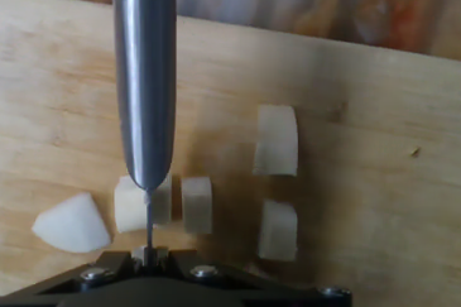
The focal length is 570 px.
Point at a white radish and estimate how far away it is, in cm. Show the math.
Location: (68, 226)
Edges: (46, 241), (100, 216)
Apparent size = sqrt((100 - 46)^2 + (241 - 216)^2) = 60 px
Physical size ≈ 3.4 cm
Distance = focal length * physical size / apparent size = 570 * 3.4 / 60 = 32.3 cm
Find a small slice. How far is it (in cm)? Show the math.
Location: (275, 150)
Edges: (258, 140), (297, 140)
Apparent size = 297 - 258 = 39 px
Physical size ≈ 1.8 cm
Distance = focal length * physical size / apparent size = 570 * 1.8 / 39 = 26.3 cm
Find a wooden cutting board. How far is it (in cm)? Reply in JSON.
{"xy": [425, 191], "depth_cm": 27.8}
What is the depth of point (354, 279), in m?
0.288
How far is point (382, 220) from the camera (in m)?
0.283
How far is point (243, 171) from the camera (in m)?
0.291
